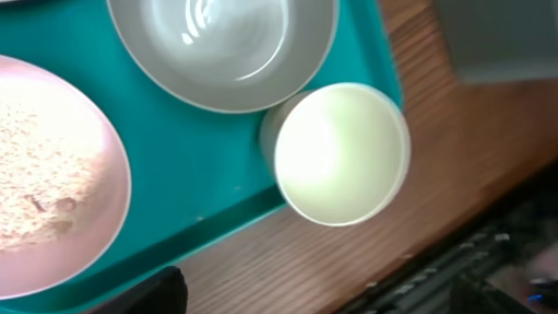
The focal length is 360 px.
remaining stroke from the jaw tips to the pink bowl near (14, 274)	7.6 centimeters
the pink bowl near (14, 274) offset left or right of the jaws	Left: 16.9 centimeters
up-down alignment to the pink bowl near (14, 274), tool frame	Down: 7.0 centimeters
